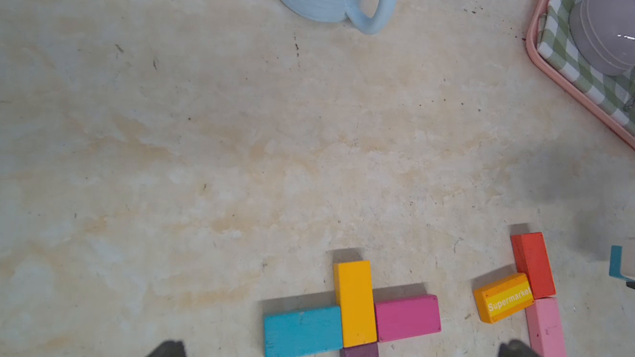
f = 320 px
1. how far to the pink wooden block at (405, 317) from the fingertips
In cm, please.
19.8
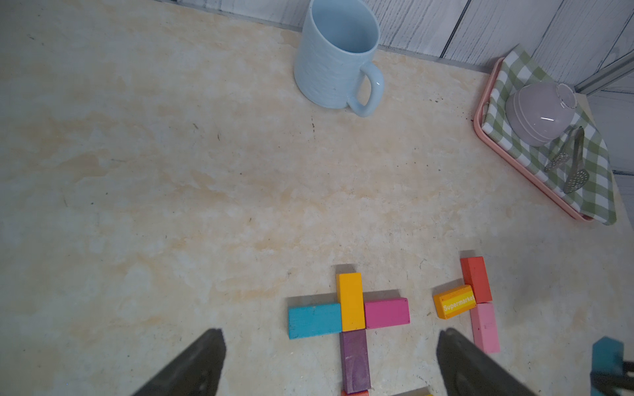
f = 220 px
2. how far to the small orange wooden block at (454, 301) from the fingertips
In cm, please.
27.7
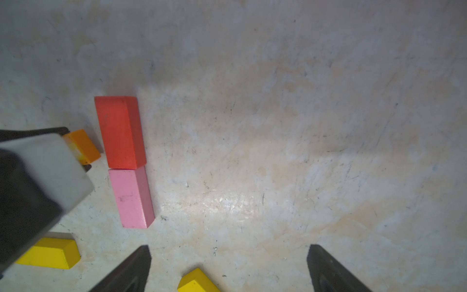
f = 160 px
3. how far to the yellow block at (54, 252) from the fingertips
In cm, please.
23.4
